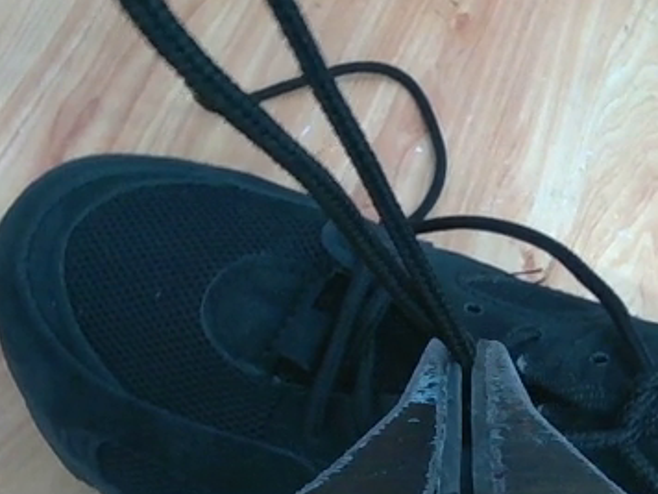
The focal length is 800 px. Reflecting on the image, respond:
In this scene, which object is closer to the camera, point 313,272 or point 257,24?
point 313,272

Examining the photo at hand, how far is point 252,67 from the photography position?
299 mm

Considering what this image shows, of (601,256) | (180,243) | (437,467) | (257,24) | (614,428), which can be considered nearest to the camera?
(437,467)

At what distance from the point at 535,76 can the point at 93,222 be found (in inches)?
7.16

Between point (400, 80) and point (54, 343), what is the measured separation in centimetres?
16.0

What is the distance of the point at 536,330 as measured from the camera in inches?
6.51

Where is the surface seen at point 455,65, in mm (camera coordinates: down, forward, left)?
(-70, 306, -49)

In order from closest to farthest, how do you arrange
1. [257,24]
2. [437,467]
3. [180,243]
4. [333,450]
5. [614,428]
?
1. [437,467]
2. [614,428]
3. [333,450]
4. [180,243]
5. [257,24]

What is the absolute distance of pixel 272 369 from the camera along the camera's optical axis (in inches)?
7.28

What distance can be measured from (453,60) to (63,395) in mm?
188

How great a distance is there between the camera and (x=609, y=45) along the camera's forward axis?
12.46 inches

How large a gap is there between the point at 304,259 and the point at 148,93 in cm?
12.7

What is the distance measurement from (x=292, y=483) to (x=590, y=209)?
0.161m

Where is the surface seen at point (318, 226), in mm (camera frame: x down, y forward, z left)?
(-5, 196, 2)

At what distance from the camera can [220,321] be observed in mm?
185

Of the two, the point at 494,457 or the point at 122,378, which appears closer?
the point at 494,457

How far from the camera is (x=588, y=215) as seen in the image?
283mm

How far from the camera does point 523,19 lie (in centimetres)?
31.9

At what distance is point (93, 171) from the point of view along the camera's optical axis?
211 mm

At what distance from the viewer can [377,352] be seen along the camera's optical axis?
17.6 cm

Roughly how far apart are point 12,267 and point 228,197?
5.2 centimetres

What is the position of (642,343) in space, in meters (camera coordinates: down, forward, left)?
(0.020, 0.156, -0.064)

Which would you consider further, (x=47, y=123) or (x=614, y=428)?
(x=47, y=123)
